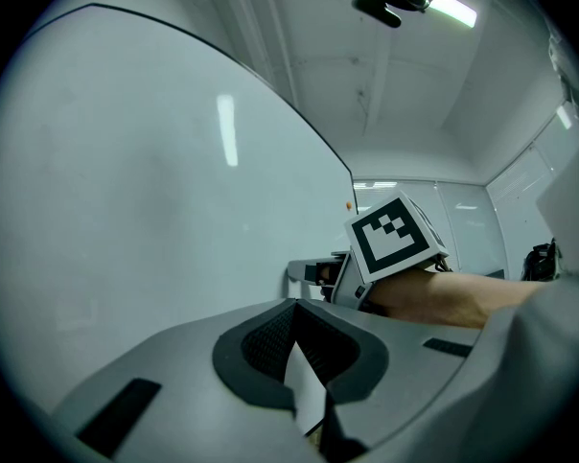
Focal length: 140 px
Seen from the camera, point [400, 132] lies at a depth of 1717 mm.
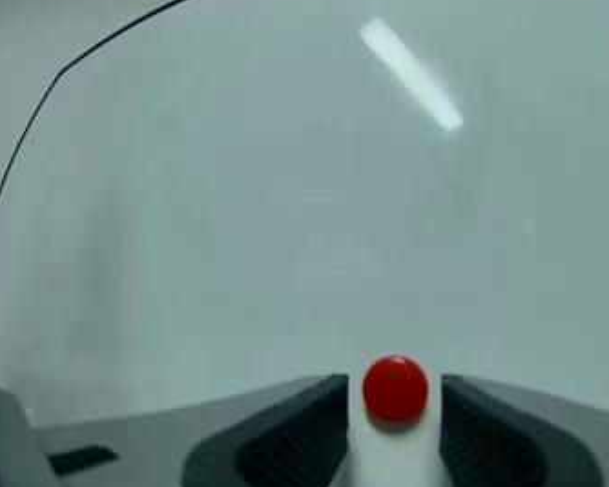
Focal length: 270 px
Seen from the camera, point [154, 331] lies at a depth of 176 mm.
